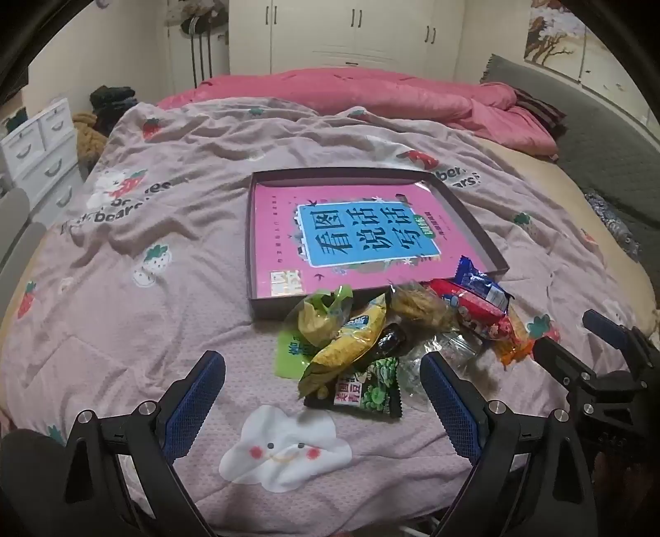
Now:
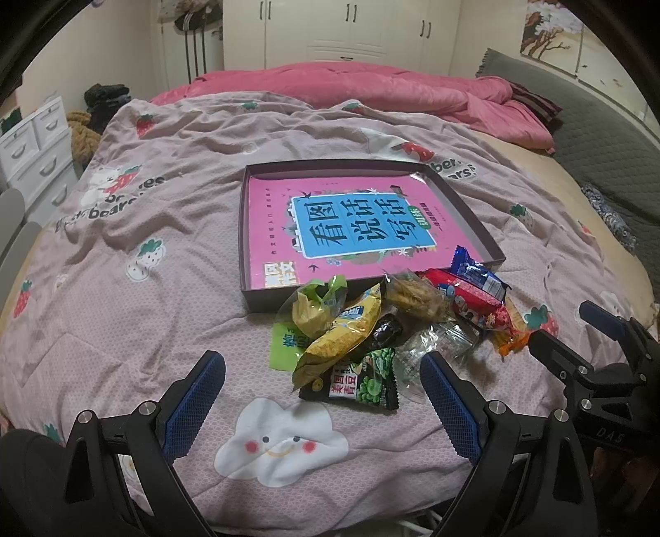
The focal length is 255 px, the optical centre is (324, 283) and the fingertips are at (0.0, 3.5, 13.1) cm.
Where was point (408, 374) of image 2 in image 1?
[411, 383]
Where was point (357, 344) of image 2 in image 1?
[362, 354]
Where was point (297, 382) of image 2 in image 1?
[302, 390]
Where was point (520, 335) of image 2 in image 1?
[522, 344]
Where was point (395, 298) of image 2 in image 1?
[400, 308]
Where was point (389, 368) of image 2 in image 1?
[393, 377]
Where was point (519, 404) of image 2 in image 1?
[521, 411]
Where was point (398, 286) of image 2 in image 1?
[403, 297]
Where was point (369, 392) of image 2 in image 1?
[373, 400]
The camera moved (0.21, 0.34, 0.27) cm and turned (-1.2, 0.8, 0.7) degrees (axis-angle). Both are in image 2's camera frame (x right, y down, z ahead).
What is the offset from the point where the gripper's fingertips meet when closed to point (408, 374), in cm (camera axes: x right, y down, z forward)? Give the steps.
Same point in image 1: (411, 383)
Lens distortion: too large to triangulate
Depth by eye ≈ 18.0 cm
Right of the camera ≈ 6.4 cm
Down from the camera ≈ 7.0 cm
Offset = (right, down, depth) - fingertips = (6.4, 7.0, 18.0) - (0.0, 3.5, 13.1) = (6.4, 3.5, 4.9) cm
Would the fingertips close on that exact spot? no
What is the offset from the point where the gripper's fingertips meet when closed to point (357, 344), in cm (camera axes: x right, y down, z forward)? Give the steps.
Same point in image 1: (362, 354)
Lens distortion: small
Corrected for the turn = (362, 354) rotated by (1.2, -0.8, -0.7) degrees = (359, 348)
Disparity in y = 348 - 344 = 4 px, too small to triangulate
Depth by eye ≈ 17.9 cm
Right of the camera = (x - centre x) × depth / focal length = (357 - 324) × 17.9 / 255 = 2.3 cm
Down from the camera = (y - centre y) × depth / focal length = (344 - 283) × 17.9 / 255 = 4.3 cm
Offset = (right, down, depth) - fingertips = (2.3, 4.3, 17.9) - (0.0, 3.5, 13.1) = (2.3, 0.8, 4.8) cm
Would the fingertips close on that exact spot? no
